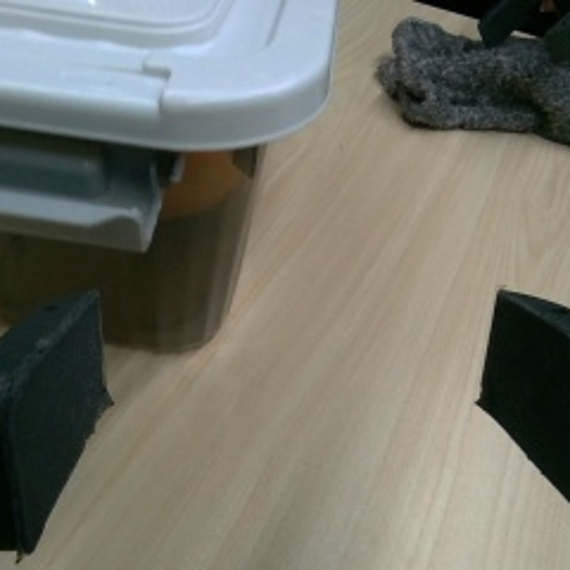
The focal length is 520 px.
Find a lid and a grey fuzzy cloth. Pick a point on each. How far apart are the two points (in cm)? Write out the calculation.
Lid: at (176, 74), depth ≈ 12.0 cm
Grey fuzzy cloth: at (464, 86), depth ≈ 37.8 cm
Difference in the image plane ≈ 20.0 cm
Depth difference = 37.8 - 12.0 = 25.8 cm
Straight-line distance = √(difference in the image plane² + depth difference²) = √(20.0² + 25.8²) = 32.6 cm
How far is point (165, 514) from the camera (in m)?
0.184
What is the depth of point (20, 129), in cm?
13.0
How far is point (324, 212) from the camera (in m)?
0.305
